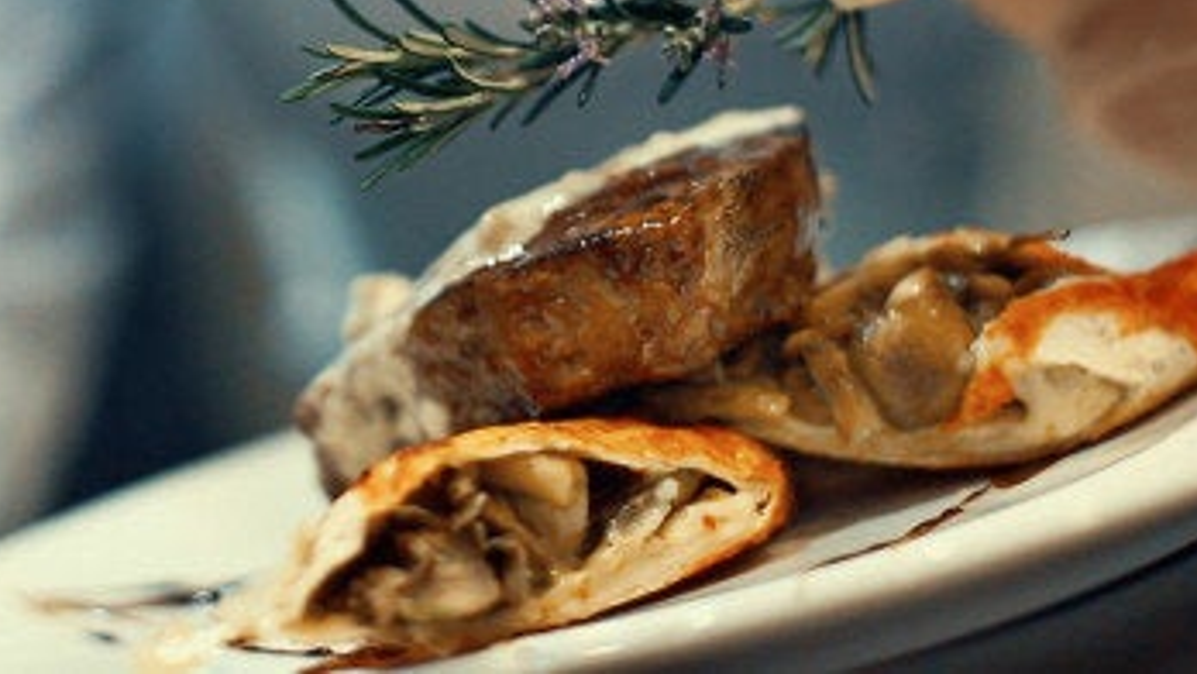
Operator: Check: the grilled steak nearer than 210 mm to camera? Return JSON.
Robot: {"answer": false}
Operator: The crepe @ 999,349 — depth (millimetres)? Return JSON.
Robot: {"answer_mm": 516}
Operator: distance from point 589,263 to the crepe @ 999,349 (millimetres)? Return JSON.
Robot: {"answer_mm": 69}
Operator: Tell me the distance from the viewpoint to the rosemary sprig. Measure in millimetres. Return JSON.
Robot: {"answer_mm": 533}
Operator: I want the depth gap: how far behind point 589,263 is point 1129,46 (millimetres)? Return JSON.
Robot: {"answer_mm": 129}
